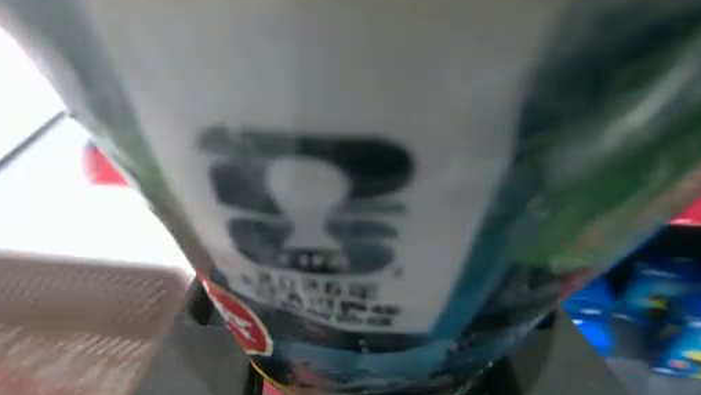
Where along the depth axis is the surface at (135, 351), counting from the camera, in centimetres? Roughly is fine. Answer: Its depth is about 40 centimetres.
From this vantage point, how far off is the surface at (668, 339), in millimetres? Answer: 741 millimetres from the camera.
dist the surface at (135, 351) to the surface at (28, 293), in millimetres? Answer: About 123 millimetres.
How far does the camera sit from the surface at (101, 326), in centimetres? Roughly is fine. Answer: I'd estimate 41 centimetres.
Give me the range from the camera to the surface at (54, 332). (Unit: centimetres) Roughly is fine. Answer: The camera is 41 centimetres from the surface at (54, 332).
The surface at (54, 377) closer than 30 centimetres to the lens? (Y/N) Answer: N
